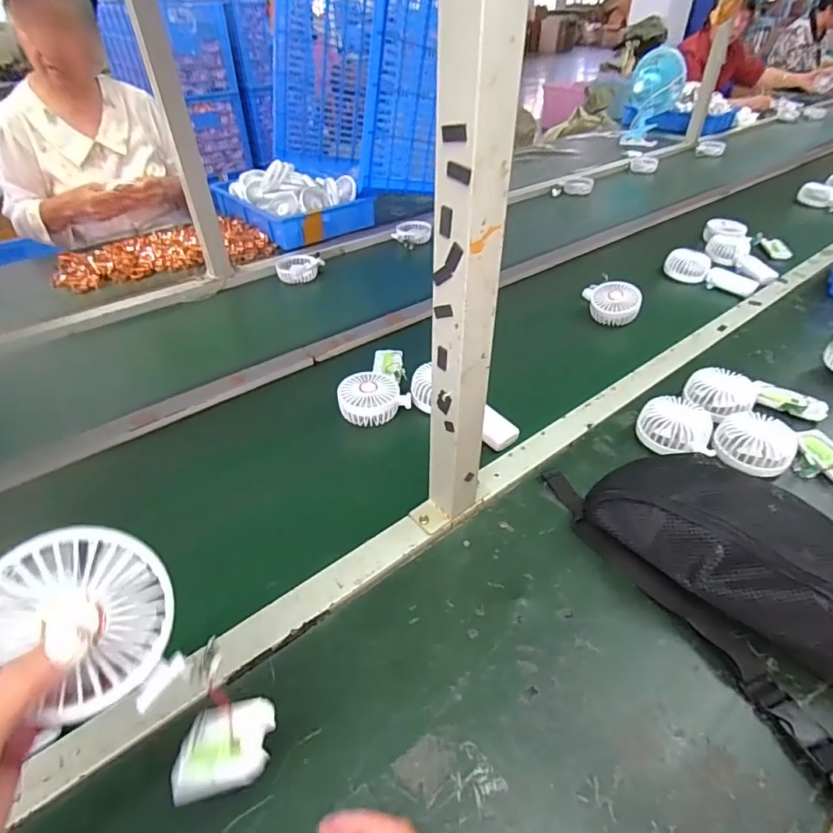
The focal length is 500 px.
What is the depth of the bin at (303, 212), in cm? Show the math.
Opposite edges: (223, 215), (352, 176)
Physical size ≈ 33.9 cm
Apparent size = √((352 − 223)² + (215 − 176)²) = 135 px
Depth = focal length × physical size / apparent size = 500 × 33.9 / 135 = 125.6 cm
